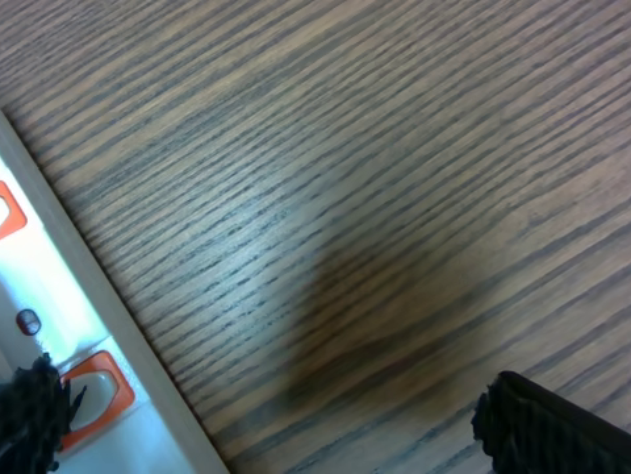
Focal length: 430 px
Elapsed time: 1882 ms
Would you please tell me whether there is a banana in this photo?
No, there isn't.
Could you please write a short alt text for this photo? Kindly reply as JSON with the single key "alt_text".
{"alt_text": "Close view of a striped brown wood-grain surface, with part of a white object with orange details at the left and black gripper tips at the lower edges."}
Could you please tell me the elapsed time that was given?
1882 ms
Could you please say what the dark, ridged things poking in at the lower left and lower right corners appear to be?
They appear to be the black tips of the gripper's fingers.
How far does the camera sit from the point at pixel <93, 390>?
9.8 centimetres
